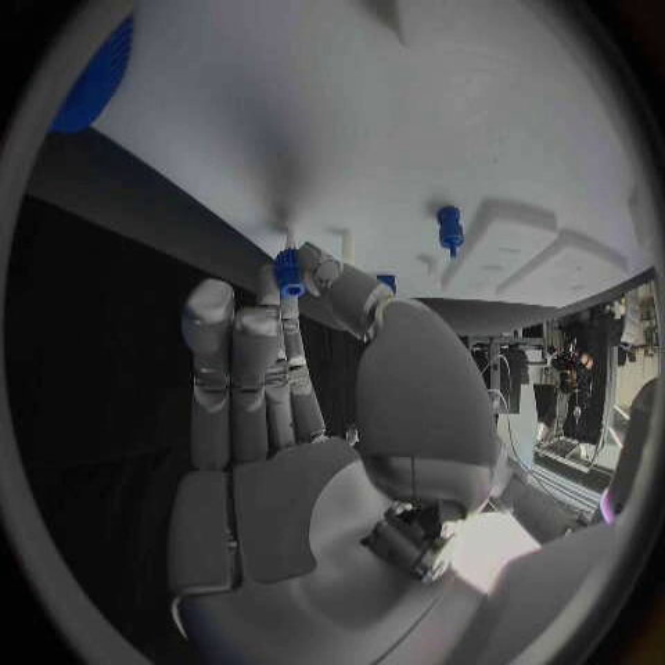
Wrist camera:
depth check: the spot at (250, 218) vs the spot at (218, 259), which is farther
spot at (218, 259)

Depth to the spot at (305, 226), please. Measure in centimeters.
12.1

Camera distance of the spot at (236, 182) (centimeters)?
8.1

In this picture, how far from the camera is the spot at (322, 218) (centimeters)?
11.0

